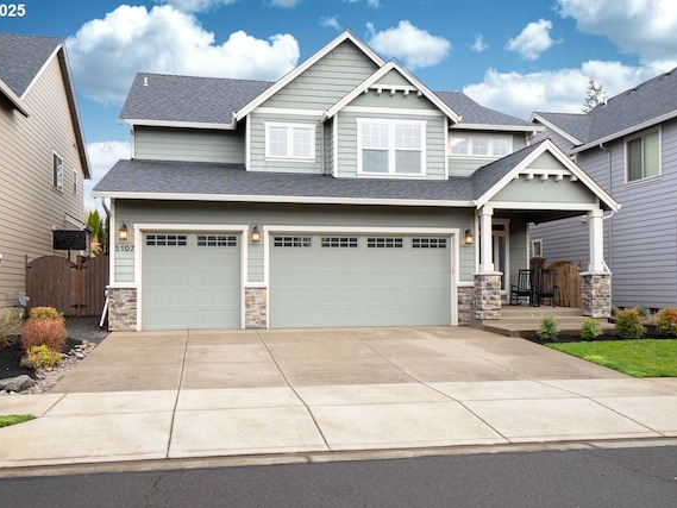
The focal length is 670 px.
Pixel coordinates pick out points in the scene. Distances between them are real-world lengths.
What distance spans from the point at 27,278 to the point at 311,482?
51.5 ft

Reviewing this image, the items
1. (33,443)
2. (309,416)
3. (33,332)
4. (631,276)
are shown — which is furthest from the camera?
(631,276)

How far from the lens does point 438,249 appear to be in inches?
695

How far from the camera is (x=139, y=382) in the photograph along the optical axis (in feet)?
33.0

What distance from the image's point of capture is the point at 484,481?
5770mm

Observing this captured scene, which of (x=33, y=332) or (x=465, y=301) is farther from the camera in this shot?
(x=465, y=301)

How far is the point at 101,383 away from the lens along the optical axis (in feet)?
32.7

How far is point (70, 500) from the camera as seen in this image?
5239 mm

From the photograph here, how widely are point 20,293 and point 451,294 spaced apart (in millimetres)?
11555

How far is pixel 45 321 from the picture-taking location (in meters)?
12.6

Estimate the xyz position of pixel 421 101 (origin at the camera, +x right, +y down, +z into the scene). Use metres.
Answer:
(2.28, -4.16, 18.21)

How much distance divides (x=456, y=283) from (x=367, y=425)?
10267 mm

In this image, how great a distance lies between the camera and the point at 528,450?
22.5 feet

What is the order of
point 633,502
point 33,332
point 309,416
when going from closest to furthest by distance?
1. point 633,502
2. point 309,416
3. point 33,332

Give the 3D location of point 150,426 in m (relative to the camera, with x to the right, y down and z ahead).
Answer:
(-2.10, 1.92, 7.48)

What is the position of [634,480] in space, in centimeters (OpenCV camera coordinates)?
(260, 198, 581)

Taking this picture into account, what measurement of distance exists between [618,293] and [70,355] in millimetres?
16924

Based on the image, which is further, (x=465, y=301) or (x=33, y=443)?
(x=465, y=301)

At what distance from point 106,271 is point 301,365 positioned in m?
9.99

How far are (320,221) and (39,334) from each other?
730 centimetres

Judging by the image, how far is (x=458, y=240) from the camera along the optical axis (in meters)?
17.5

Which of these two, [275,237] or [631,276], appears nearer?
[275,237]

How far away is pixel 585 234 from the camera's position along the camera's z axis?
76.1 ft
